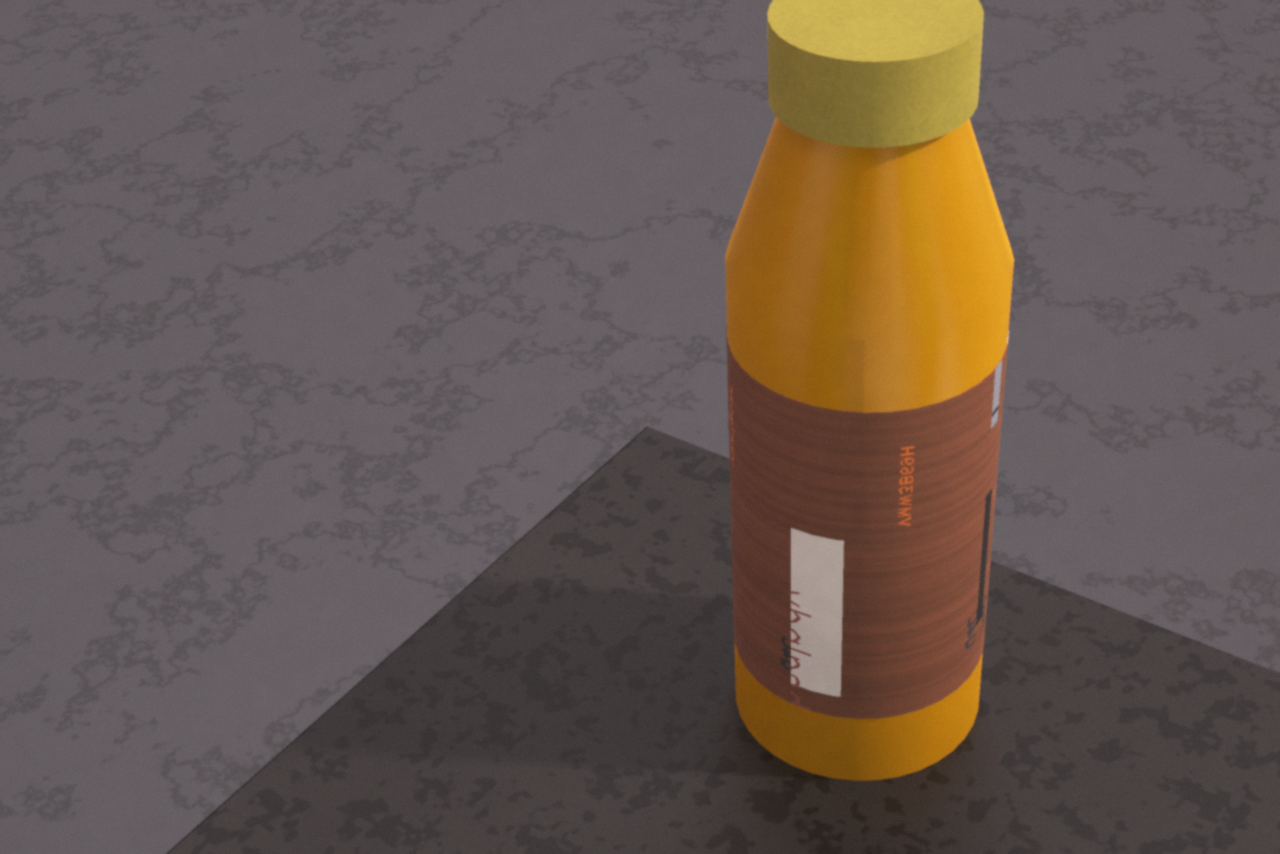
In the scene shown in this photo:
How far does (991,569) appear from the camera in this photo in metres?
0.379

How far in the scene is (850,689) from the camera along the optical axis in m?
0.325

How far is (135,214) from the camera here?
2230 mm

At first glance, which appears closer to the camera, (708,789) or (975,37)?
(975,37)

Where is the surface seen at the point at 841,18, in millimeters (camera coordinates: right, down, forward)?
(28, -57, 274)

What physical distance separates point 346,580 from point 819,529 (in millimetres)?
1437

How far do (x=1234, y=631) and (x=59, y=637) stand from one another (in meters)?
0.978

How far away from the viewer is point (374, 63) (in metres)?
2.506

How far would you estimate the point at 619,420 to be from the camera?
1.877 metres

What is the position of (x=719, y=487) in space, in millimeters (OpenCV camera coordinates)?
(16, 12, 403)

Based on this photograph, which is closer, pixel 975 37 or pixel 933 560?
pixel 975 37

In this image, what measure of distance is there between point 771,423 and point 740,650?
56mm

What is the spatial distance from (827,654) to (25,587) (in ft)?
4.973

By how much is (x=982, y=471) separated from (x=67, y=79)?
2380 mm

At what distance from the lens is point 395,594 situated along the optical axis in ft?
5.554

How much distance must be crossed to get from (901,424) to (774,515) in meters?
0.029

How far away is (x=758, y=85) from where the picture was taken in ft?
7.905

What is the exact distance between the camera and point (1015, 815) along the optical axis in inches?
12.98

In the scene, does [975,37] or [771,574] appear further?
[771,574]

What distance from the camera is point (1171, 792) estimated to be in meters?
0.332

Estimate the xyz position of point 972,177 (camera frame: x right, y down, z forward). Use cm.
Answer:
(4.8, -3.6, 28.2)

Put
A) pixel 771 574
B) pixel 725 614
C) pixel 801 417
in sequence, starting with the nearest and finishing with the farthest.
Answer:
pixel 801 417 < pixel 771 574 < pixel 725 614

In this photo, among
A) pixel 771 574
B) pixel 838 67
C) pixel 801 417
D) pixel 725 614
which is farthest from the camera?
pixel 725 614
